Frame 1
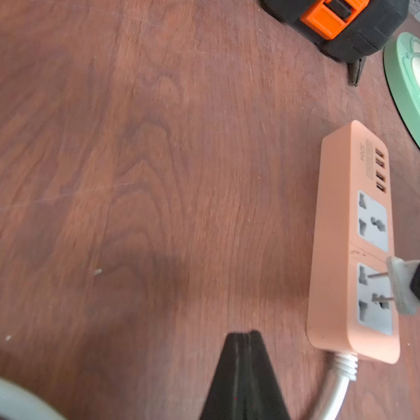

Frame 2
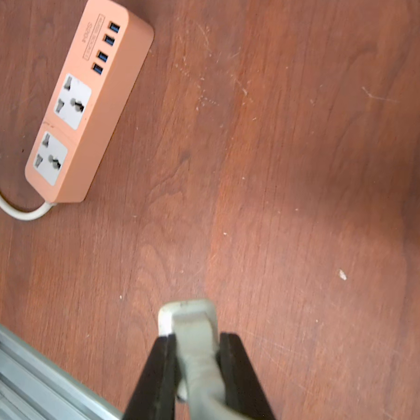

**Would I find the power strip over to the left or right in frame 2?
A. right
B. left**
B.

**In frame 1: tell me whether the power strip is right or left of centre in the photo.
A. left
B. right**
B.

